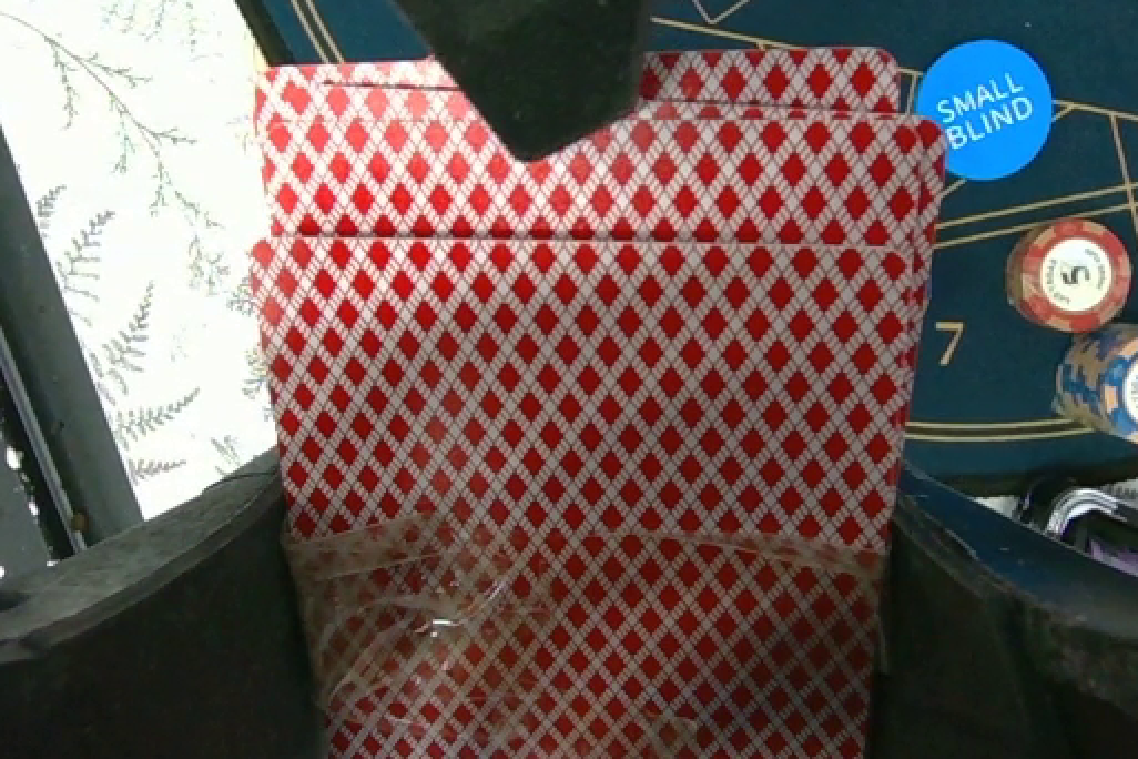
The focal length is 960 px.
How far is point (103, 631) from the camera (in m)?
0.066
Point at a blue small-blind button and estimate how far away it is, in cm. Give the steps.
Location: (983, 109)
Endpoints: (956, 48), (1023, 168)
Size in pixels = √((1023 − 956)² + (168 − 48)²) = 137 px
True size ≈ 5.0 cm
Depth = focal length × true size / size in pixels = 960 × 5.0 / 137 = 35.0 cm
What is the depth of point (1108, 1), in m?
0.349
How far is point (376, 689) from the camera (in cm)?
10.8
